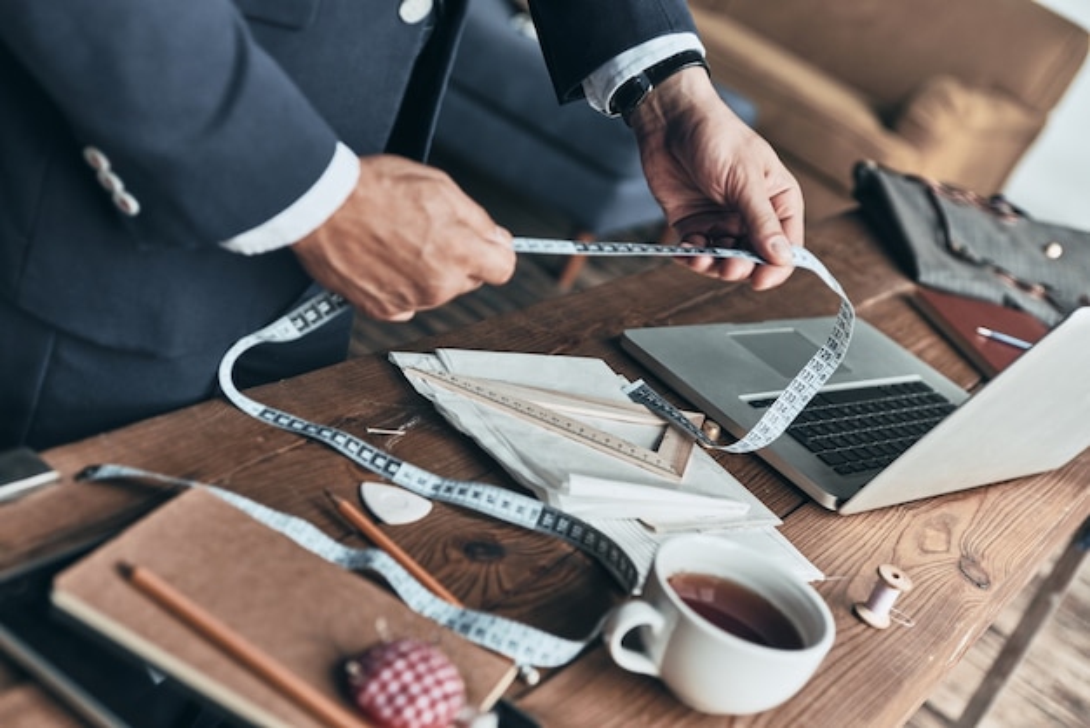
A gripper closing on the white ceramic mug needs an opening of about 12 cm.
From the camera's viewpoint, the closer of the white ceramic mug and the laptop keyboard is the white ceramic mug.
From the lens, the wooden triangle ruler at pixel 570,424 is about 127 cm away.
